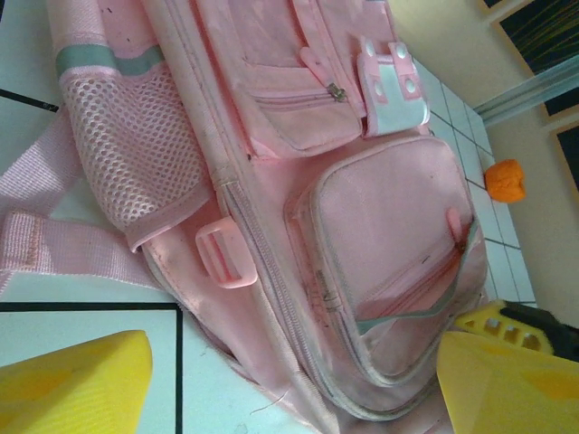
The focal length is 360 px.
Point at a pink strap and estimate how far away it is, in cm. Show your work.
Pixel: (39, 244)
Edges: (78, 274), (83, 224)
Size in the image = √((83 - 78)² + (274 - 224)²) = 50 px
Real size ≈ 2.4 cm
Depth = focal length · real size / size in the image = 360 · 2.4 / 50 = 17.3 cm
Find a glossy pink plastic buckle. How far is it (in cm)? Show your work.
Pixel: (223, 250)
Edges: (212, 224), (239, 287)
Size in the image = √((239 - 212)² + (287 - 224)²) = 69 px
Real size ≈ 3.3 cm
Depth = focal length · real size / size in the image = 360 · 3.3 / 69 = 17.2 cm
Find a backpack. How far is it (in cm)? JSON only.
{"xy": [262, 160], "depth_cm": 20.3}
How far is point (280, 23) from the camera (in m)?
0.235
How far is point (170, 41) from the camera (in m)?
0.169
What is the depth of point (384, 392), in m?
0.224
